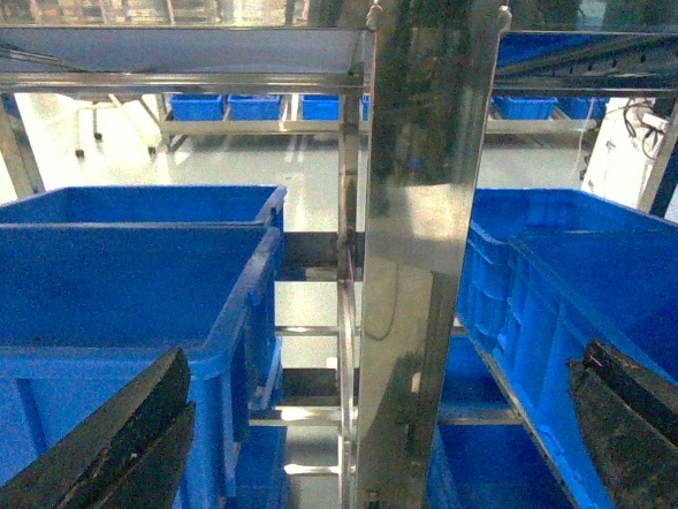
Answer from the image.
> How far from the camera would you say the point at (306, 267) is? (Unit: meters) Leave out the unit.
0.991
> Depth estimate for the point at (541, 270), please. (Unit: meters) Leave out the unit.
0.459
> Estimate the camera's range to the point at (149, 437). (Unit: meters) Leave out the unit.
0.082
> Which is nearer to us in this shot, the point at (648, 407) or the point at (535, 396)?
point at (648, 407)
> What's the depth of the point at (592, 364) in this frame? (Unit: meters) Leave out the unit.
0.097
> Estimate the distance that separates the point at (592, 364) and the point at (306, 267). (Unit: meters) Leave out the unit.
0.903
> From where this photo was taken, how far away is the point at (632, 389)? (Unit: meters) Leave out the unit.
0.083
